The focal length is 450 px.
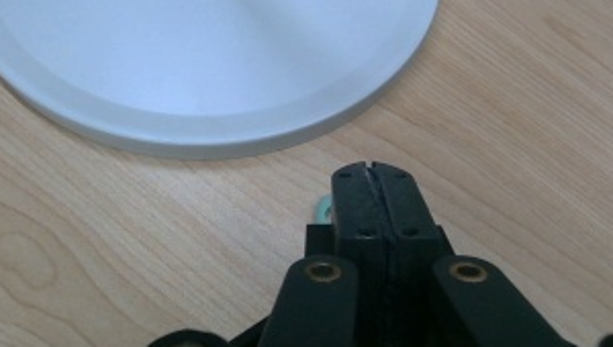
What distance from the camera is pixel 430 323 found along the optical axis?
0.07 m

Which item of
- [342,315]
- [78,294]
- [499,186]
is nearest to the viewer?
[342,315]

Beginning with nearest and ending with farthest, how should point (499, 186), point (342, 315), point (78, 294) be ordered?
point (342, 315) → point (78, 294) → point (499, 186)

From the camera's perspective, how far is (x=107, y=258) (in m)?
0.15

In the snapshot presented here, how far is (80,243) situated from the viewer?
15.6 cm

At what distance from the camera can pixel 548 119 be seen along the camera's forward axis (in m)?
0.19

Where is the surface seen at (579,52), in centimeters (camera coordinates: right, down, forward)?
(12.8, -5.7, 20.0)

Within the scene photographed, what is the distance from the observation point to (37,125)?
0.17m

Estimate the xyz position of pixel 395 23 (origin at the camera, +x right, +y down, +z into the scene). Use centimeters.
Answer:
(3.8, -6.4, 18.7)

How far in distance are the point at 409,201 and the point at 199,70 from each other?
0.12 metres

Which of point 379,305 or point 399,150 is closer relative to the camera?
point 379,305

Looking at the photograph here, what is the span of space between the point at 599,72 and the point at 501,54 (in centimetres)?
4.7

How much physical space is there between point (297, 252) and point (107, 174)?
7.5 centimetres

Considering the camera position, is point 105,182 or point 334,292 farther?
point 105,182

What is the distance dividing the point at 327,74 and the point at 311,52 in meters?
0.01

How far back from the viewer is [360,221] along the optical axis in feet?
0.27

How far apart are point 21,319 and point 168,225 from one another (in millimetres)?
53

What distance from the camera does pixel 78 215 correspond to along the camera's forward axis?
16.0cm

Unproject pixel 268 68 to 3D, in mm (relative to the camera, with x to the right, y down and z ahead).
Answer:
(-15, -41, 176)

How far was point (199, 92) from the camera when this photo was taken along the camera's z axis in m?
0.17

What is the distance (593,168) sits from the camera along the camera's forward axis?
178 millimetres

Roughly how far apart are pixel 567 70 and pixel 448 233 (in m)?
0.10

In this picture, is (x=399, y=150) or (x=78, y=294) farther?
(x=399, y=150)
